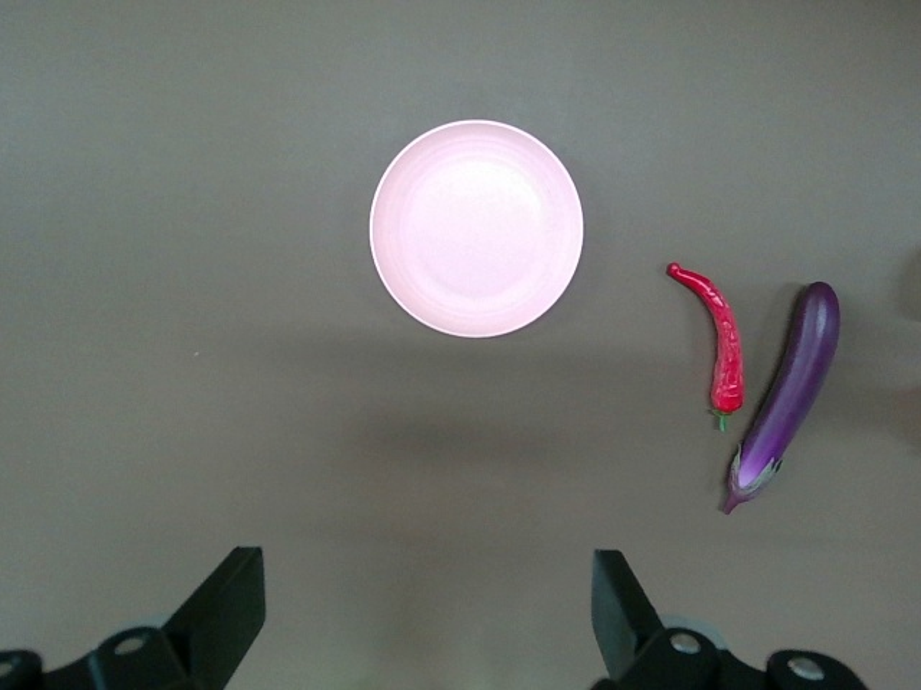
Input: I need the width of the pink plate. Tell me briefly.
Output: About 19.5 cm across.
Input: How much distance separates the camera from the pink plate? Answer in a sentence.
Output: I'd estimate 52.8 cm.
